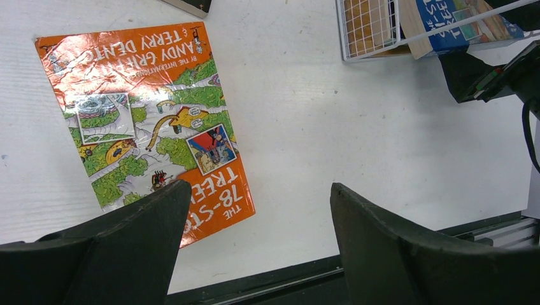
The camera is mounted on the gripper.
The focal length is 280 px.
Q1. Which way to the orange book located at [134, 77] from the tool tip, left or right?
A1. left

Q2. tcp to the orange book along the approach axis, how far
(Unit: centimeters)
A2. 11.2 centimetres

